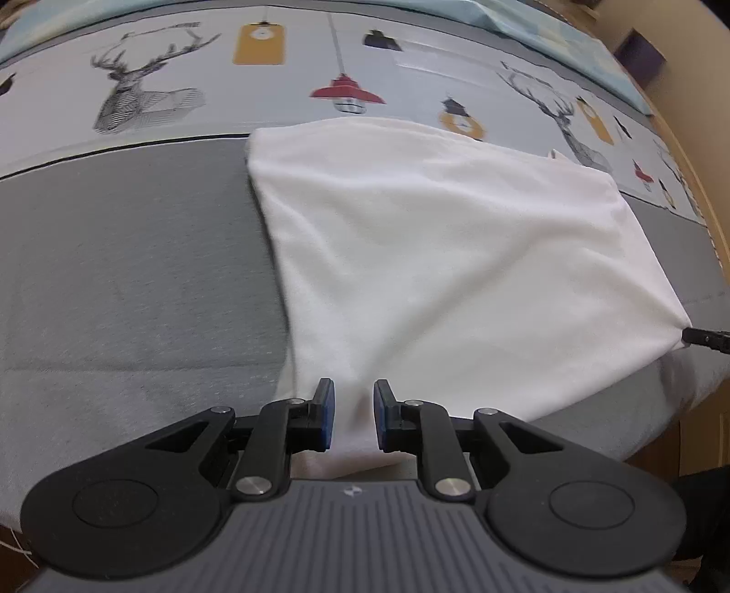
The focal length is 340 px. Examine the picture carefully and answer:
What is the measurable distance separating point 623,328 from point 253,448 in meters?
0.344

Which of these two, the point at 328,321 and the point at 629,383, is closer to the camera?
the point at 328,321

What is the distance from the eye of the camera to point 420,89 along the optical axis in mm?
352

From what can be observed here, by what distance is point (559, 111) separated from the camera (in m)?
0.444

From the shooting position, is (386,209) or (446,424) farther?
(386,209)

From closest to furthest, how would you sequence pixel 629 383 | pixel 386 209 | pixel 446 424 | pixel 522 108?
pixel 446 424 < pixel 386 209 < pixel 629 383 < pixel 522 108

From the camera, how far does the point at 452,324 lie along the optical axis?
21.6cm

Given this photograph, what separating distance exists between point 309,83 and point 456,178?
20.0cm

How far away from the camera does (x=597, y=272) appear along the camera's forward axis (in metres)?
0.269

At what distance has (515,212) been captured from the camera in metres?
0.251

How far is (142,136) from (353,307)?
0.260 meters

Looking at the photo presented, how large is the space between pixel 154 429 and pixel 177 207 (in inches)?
6.48

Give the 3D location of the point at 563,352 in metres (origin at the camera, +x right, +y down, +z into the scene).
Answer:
(0.170, 0.038, 0.242)

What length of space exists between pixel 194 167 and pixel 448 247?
0.214 metres

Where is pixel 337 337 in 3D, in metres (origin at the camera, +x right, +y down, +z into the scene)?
(-0.011, 0.018, 0.192)

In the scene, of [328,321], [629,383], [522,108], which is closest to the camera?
[328,321]

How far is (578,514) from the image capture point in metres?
0.045

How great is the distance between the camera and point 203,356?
20.5 cm

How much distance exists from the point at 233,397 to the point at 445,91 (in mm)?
420

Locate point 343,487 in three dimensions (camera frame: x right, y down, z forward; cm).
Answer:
(-0.3, 3.6, 6.1)

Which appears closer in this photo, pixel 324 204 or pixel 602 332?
pixel 324 204

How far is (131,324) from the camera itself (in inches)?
7.81

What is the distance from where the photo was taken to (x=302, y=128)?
0.788 feet
